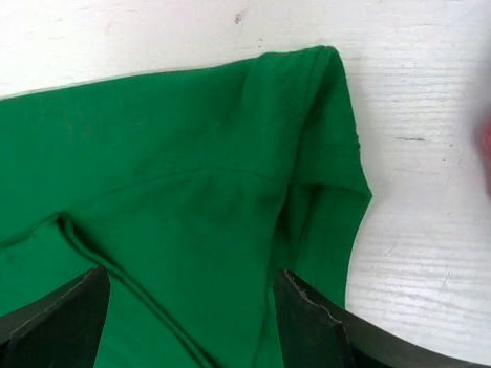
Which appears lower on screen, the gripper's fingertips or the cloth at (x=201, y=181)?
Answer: In the image, the gripper's fingertips appear lower than the cloth at (x=201, y=181).
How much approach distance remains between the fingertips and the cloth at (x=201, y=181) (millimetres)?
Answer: It's 70 mm.
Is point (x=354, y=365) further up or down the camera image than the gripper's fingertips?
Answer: Point (x=354, y=365) is further down in the camera image.
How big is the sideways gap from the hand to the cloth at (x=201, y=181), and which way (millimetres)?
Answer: It's 3 mm right.
